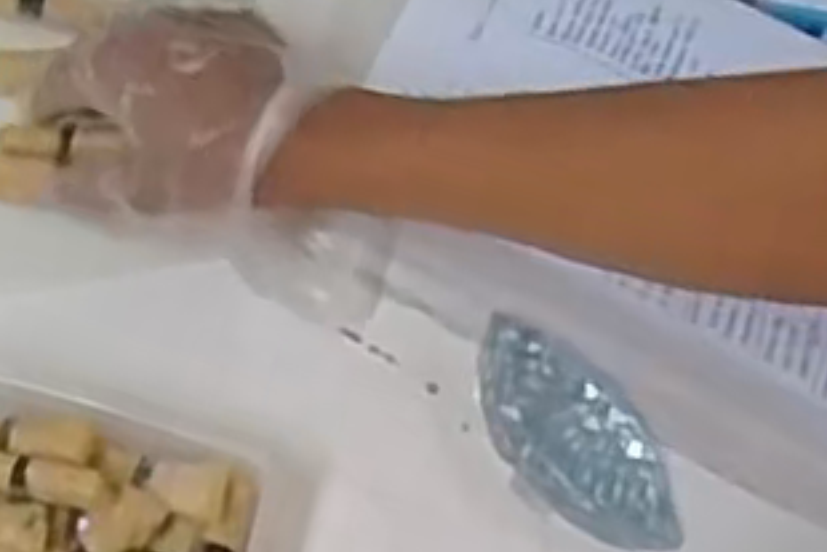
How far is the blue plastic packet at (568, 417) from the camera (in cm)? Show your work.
Edges: (479, 344), (680, 545)
Actual span ≈ 12.2 cm
Apparent span = √((680 - 479)² + (545 - 344)²) = 284 px
Focal length ≈ 1520 px
Distance from the camera = focal length × actual span / apparent span = 1520 × 12.2 / 284 = 65.3 cm
